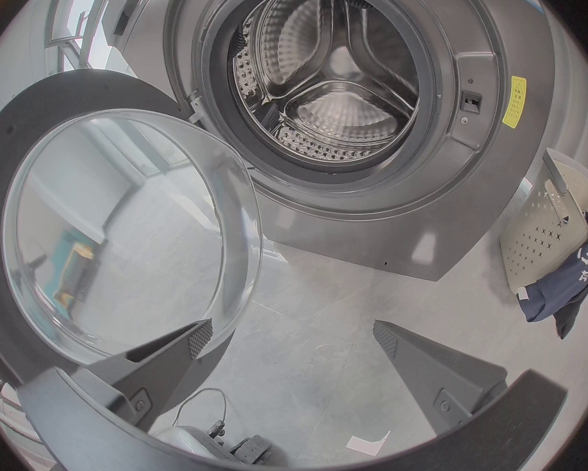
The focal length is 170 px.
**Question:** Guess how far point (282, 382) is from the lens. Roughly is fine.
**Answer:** Approximately 401 millimeters.

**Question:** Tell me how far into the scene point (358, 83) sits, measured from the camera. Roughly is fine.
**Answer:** Approximately 329 millimeters.

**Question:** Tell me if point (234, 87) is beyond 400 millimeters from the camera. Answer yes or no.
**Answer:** No.

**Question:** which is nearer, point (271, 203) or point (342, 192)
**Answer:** Point (342, 192).

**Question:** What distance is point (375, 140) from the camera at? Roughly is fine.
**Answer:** Approximately 421 millimeters.

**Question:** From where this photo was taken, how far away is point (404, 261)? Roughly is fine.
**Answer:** Approximately 374 millimeters.

